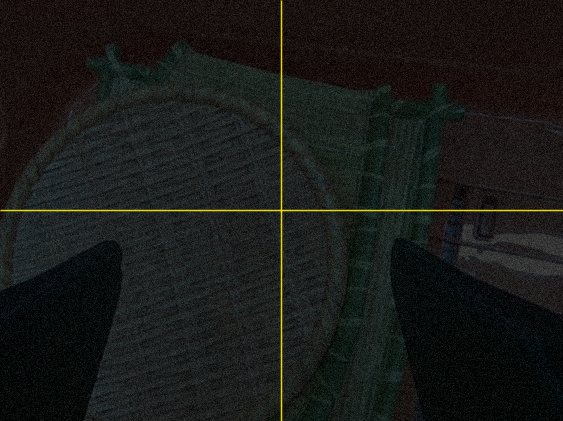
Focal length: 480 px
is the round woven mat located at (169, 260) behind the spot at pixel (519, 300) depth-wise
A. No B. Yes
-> B
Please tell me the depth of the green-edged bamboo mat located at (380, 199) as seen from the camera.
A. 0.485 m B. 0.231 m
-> B
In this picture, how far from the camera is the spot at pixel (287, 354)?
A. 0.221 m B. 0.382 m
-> A
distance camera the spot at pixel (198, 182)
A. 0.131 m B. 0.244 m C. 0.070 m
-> B
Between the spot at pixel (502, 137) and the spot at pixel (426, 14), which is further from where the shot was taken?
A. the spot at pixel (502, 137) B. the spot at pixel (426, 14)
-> A
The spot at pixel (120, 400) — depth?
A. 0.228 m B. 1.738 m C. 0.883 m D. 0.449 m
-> A
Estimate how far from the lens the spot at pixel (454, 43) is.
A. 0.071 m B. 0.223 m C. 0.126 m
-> B
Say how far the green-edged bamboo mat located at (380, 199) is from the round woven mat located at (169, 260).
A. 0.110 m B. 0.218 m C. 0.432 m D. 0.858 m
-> A
